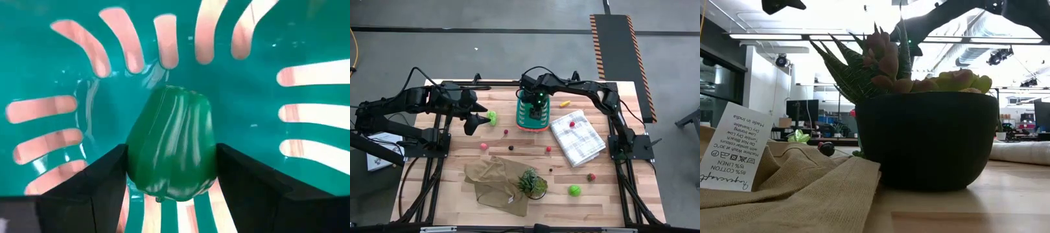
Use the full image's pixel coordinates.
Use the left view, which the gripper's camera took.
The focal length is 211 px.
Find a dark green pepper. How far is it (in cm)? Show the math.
Location: (171, 143)
Edges: (171, 85), (171, 199)
Apparent size = 199 − 85 = 114 px
Actual size ≈ 5.2 cm
Distance from the camera = focal length × actual size ÷ apparent size = 211 × 5.2 ÷ 114 = 9.6 cm
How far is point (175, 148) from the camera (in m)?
0.09
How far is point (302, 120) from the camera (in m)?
0.15
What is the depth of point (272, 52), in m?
0.15
